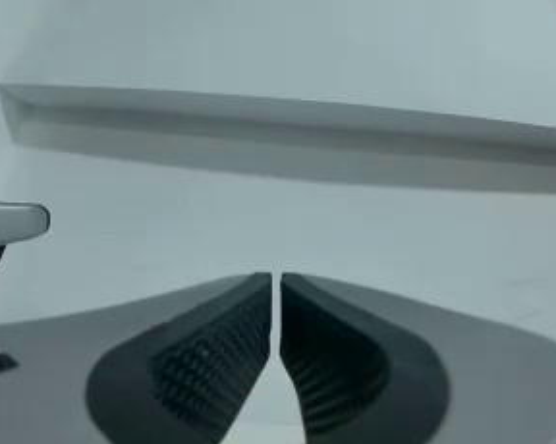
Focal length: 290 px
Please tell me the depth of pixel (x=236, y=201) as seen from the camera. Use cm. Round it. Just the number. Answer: 78
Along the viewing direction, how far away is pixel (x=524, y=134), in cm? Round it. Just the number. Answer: 70
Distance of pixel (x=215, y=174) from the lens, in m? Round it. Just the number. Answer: 0.79
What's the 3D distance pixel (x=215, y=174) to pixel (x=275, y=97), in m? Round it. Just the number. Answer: 0.28
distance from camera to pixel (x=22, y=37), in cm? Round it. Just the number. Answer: 67
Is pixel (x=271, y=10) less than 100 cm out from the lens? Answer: yes
